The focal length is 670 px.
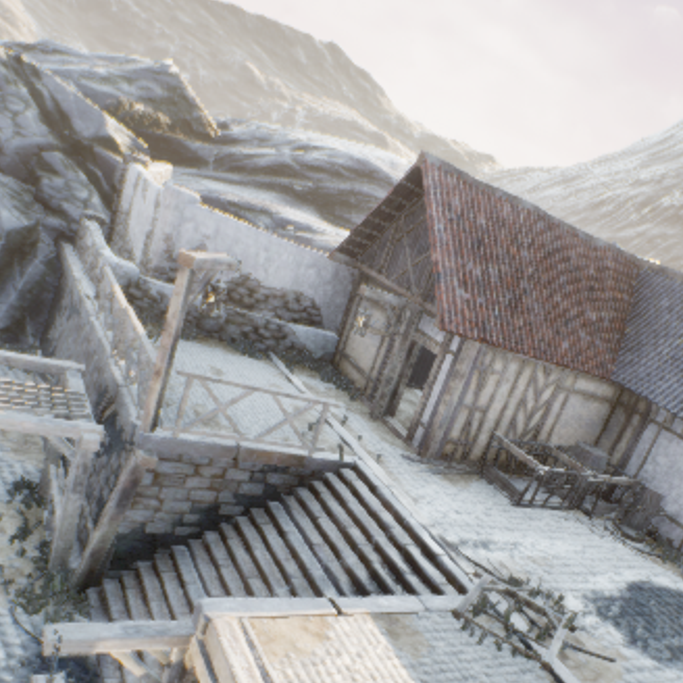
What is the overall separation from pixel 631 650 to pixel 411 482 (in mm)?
5382

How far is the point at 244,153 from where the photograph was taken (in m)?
33.2

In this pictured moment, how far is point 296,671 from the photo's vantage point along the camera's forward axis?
22.3 feet

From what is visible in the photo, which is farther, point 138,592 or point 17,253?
point 17,253

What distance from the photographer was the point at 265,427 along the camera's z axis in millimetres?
13462

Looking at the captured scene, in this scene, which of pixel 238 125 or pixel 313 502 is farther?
pixel 238 125

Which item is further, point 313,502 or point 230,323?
point 230,323

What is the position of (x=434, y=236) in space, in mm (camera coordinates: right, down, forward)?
(2034, -2099, 14561)

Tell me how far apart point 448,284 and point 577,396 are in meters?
4.71

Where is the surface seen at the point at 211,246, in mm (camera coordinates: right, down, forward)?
(-3146, -2193, 18424)

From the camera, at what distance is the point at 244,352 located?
58.9 feet

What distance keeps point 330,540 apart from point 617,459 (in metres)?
8.75

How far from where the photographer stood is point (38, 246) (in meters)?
23.1

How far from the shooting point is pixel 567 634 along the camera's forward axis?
29.8 ft

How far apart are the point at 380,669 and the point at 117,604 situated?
604 centimetres

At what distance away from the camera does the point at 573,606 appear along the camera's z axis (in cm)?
999

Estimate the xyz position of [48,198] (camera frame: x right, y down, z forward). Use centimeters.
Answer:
(-886, -409, 2370)

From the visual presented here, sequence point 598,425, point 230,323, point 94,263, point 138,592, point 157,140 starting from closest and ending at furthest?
point 138,592 → point 598,425 → point 230,323 → point 94,263 → point 157,140

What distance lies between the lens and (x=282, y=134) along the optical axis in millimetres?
36324

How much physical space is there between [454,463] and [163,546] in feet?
21.2

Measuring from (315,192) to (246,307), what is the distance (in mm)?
14207

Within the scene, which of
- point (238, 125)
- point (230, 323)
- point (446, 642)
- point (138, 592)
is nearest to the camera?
point (446, 642)

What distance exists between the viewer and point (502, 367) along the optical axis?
48.1 ft
